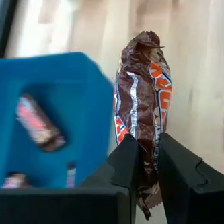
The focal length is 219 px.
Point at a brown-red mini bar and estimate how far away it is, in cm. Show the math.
Pixel: (141, 96)
Edges: (114, 122), (166, 126)
Apparent size = sqrt((166 - 114)^2 + (126 - 122)^2) = 52 px
True size ≈ 2.6 cm
Depth = focal length * true size / apparent size = 219 * 2.6 / 52 = 10.9 cm
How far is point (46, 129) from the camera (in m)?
0.27
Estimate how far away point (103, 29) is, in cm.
28.9
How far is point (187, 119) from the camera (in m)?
0.22
